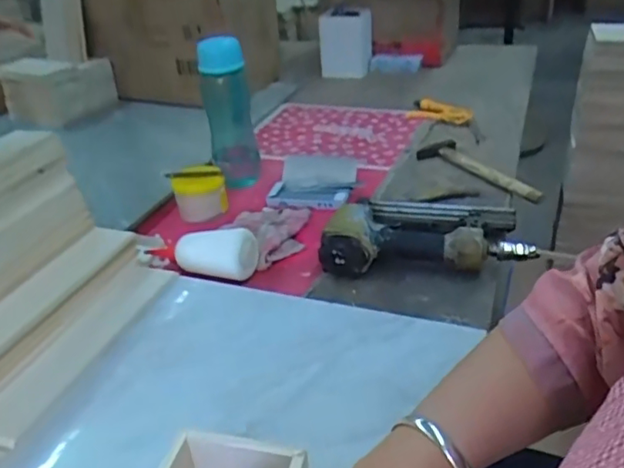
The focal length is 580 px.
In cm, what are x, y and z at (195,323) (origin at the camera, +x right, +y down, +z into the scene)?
(-12.9, 9.9, 64.1)

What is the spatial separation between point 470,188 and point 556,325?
0.55 m

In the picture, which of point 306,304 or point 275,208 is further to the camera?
point 275,208

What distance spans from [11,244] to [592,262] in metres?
0.58

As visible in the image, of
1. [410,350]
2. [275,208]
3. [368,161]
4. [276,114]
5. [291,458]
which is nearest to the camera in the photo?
[291,458]

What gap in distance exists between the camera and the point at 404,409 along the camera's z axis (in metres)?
0.54

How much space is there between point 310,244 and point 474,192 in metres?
0.27

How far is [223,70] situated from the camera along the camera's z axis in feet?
2.92

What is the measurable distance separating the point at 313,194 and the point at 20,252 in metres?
0.43

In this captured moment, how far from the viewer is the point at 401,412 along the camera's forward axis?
535mm

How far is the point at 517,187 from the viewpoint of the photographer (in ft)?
2.81

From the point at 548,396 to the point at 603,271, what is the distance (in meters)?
0.09

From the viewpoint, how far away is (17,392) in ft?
1.80

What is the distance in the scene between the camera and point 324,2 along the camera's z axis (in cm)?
145.2

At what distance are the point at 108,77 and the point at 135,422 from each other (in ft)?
3.30

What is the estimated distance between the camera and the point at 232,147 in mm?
1023

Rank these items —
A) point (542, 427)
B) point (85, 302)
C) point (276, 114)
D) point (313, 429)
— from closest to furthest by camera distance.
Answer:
point (542, 427)
point (313, 429)
point (85, 302)
point (276, 114)

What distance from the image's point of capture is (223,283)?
70.8 cm

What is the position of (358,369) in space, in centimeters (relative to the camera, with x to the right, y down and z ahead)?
(4.6, 13.4, 57.5)

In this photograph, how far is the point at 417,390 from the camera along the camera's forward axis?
55.4 centimetres

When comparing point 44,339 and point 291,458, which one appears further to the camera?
point 44,339

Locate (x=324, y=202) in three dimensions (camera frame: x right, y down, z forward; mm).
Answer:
(19, -49, 889)

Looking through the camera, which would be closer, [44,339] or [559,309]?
[559,309]
